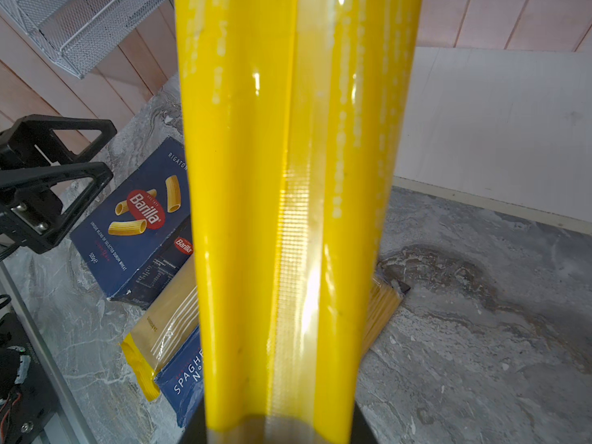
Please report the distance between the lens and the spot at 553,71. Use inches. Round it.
Roughly 13 inches.

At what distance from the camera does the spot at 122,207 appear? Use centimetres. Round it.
Roughly 36 centimetres.

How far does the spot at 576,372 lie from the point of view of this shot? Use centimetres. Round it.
Roughly 26 centimetres.

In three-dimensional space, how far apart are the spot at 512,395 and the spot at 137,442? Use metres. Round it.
Roughly 0.38 metres.

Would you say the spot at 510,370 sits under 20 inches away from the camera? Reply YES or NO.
YES.

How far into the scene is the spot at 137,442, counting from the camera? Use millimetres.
Roughly 288 millimetres.

